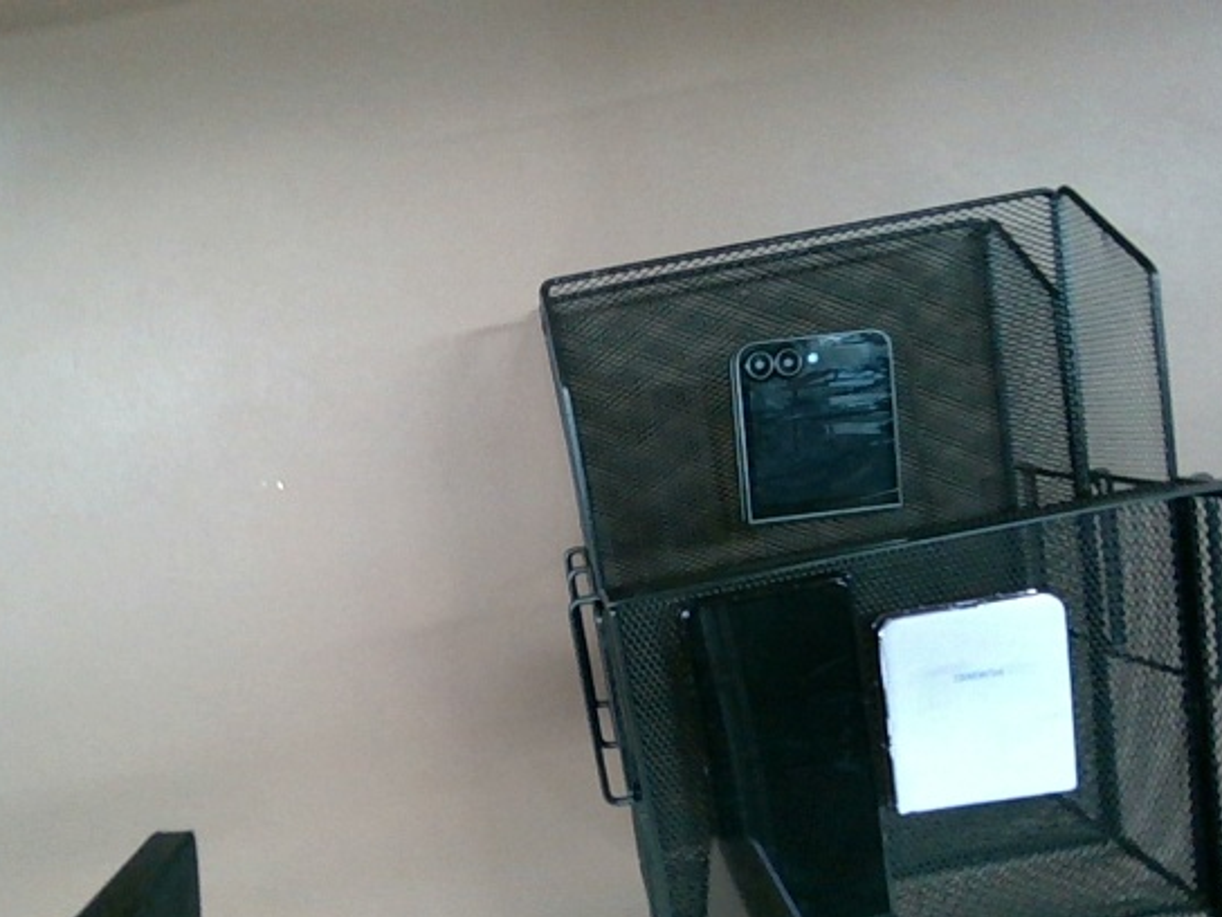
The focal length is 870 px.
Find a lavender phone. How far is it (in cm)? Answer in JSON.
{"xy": [978, 704], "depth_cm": 35.3}
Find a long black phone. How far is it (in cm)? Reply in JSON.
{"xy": [789, 740], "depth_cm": 35.8}
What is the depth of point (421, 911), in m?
0.510
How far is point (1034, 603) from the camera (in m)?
0.346
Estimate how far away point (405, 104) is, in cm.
45.7
